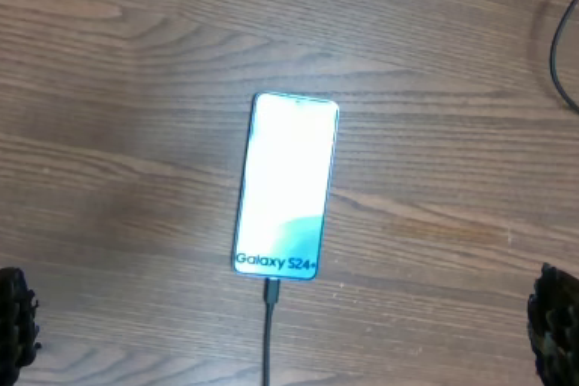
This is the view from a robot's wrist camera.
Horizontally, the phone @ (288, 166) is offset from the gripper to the right.
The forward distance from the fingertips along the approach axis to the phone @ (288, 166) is 30 cm.
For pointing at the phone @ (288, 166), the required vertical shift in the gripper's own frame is down.
